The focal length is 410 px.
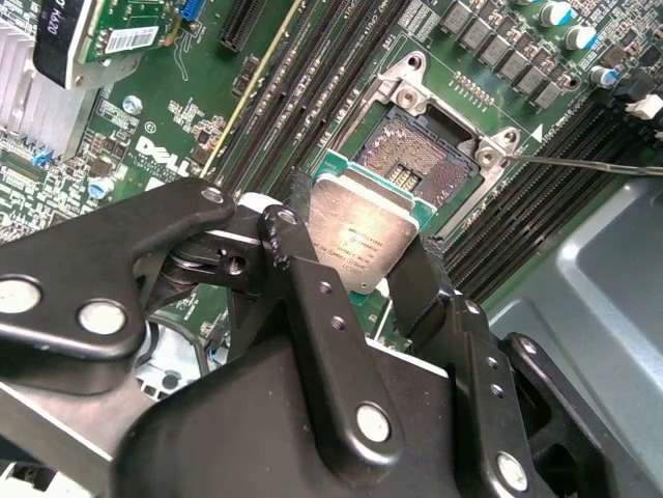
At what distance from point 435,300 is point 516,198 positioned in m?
0.10

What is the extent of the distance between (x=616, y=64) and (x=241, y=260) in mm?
175

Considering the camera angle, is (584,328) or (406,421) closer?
(406,421)

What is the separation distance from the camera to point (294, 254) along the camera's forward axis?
9.8 cm

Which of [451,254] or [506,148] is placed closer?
[506,148]

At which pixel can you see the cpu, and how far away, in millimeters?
(364, 242), 148 millimeters

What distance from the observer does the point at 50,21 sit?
0.10 metres

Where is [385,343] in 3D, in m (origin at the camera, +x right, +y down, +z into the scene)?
(0.034, 0.059, 0.250)

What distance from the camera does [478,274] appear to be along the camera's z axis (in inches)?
8.70

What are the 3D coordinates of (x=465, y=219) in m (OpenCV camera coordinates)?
(0.068, -0.014, 0.207)

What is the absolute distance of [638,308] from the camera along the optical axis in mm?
167

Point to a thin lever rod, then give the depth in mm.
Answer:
(580, 162), 149 mm

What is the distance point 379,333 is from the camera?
0.25 meters

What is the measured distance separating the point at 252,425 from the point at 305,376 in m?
0.01

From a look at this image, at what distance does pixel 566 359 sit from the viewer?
0.590 feet

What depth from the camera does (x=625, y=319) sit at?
0.555ft

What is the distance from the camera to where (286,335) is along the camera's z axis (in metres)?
0.08

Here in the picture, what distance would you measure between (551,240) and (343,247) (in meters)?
0.13
